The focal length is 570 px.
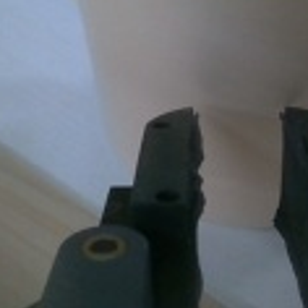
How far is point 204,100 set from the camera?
0.10 meters

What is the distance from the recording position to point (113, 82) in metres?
0.13

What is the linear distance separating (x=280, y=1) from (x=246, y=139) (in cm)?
3.9

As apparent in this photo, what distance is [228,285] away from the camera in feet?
0.51

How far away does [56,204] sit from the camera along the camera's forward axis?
0.613 ft

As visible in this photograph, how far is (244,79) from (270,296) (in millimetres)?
80

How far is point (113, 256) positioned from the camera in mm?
68

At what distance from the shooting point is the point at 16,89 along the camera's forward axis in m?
0.19

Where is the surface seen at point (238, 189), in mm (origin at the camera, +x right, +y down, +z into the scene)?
(21, 8, 137)

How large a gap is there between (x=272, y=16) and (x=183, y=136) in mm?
23

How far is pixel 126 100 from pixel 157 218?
0.181 feet

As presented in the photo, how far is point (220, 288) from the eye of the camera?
0.510ft

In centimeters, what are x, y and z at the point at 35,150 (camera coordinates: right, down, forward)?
(-3.7, -0.1, 18.0)

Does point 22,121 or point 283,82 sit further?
point 22,121

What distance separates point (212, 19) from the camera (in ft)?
0.27

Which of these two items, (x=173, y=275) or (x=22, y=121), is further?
(x=22, y=121)

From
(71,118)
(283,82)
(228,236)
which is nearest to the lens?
(283,82)

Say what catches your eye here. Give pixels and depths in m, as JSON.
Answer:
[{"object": "cream mug", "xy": [265, 6], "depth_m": 0.077}]
